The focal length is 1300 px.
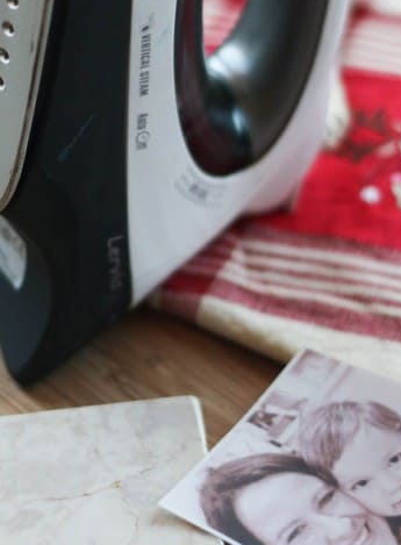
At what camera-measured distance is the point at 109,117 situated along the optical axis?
60 centimetres

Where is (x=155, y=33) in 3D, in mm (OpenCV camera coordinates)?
(-21, -110, 595)

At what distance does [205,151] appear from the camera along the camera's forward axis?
2.25ft

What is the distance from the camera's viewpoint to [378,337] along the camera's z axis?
69cm

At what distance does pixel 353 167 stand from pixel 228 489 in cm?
28

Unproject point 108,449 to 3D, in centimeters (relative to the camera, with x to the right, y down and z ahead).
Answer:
(-4, 8, 61)

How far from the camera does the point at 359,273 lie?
73 cm

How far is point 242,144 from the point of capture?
2.33ft

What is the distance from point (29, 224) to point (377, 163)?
272 millimetres

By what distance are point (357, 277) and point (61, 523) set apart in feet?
0.79

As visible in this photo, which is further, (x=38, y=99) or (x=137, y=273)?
(x=137, y=273)

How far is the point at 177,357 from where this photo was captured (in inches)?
27.1

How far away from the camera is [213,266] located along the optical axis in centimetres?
73

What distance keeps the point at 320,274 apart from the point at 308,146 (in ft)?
0.26

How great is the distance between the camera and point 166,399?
25.0 inches

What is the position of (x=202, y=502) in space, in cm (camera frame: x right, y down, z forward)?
(0, 10, 58)

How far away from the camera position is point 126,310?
69 cm

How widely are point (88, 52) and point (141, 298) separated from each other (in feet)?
0.55

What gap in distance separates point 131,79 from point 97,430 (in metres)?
0.17

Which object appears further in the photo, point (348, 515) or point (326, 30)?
point (326, 30)
